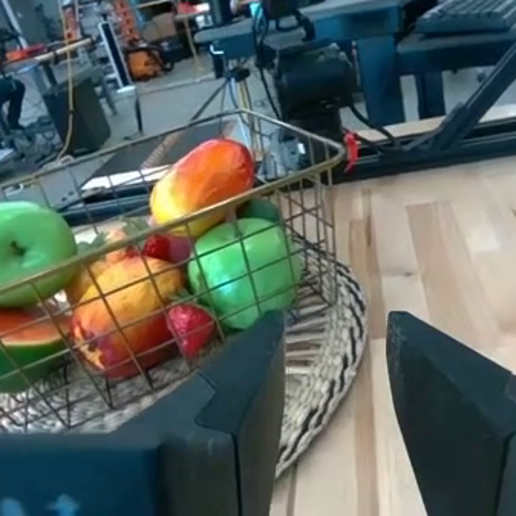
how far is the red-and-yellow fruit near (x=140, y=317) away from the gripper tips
9.6 in from the fingertips.
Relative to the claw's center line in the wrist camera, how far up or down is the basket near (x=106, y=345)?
Go 4.6 in down.
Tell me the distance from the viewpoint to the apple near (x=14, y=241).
13.8 in or so.
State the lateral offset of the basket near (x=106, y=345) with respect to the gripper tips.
Maybe 5.3 in to the left.
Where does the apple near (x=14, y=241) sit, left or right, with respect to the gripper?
The answer is left.
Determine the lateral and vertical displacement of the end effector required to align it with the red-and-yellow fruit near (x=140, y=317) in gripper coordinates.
It's 4.4 in to the left and 3.9 in down.
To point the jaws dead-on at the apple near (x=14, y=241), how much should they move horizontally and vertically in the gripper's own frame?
The sideways and vertical offset from the gripper's axis to the apple near (x=14, y=241) is 8.2 in to the left and 2.4 in down.
